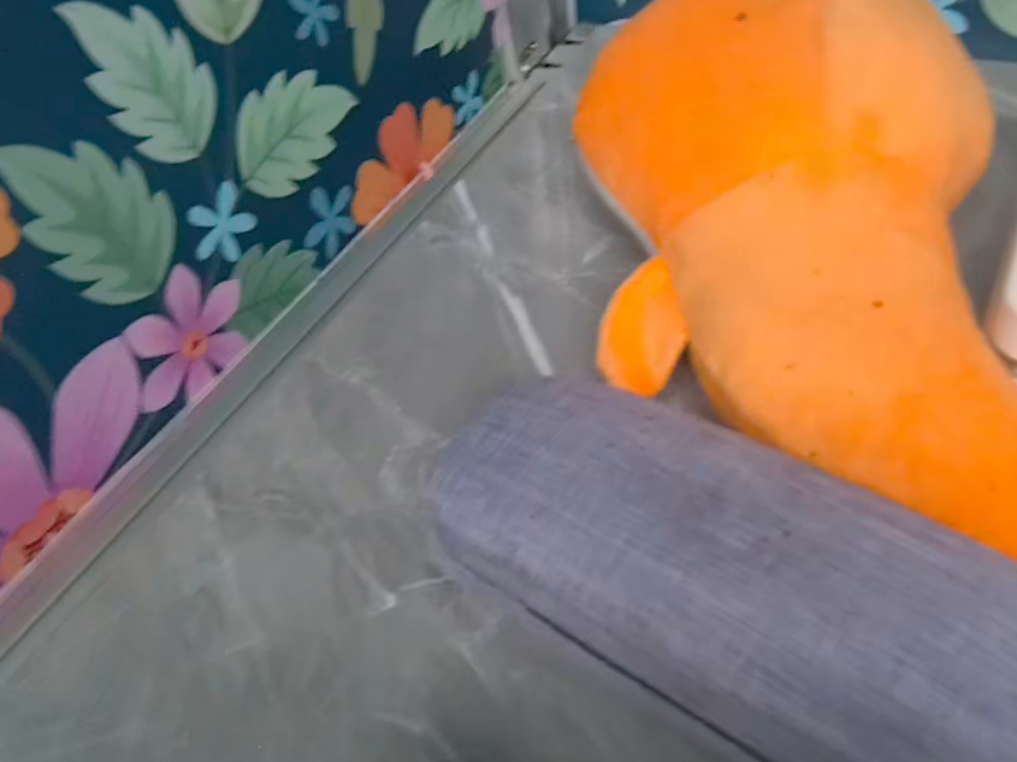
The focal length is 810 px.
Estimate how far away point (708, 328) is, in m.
0.23
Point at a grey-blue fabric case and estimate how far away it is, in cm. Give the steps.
Position in the image: (861, 644)
Edge pixels: (741, 747), (870, 494)
Apparent size = √((870 - 741)² + (747 - 494)²) = 284 px
True size ≈ 5.7 cm
Depth = focal length × true size / apparent size = 810 × 5.7 / 284 = 16.3 cm
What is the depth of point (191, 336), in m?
0.34
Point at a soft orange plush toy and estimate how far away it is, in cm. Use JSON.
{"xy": [781, 112], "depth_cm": 22.1}
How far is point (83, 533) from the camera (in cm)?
27.3
